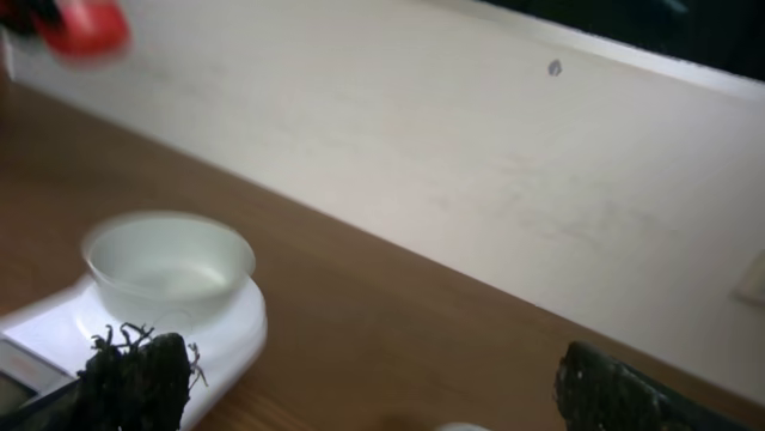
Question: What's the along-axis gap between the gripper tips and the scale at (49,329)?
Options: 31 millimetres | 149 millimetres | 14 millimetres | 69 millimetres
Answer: 149 millimetres

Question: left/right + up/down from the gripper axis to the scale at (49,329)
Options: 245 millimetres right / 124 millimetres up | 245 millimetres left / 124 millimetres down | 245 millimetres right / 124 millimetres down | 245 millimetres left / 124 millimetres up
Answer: 245 millimetres left / 124 millimetres down

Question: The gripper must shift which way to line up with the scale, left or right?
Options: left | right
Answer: left

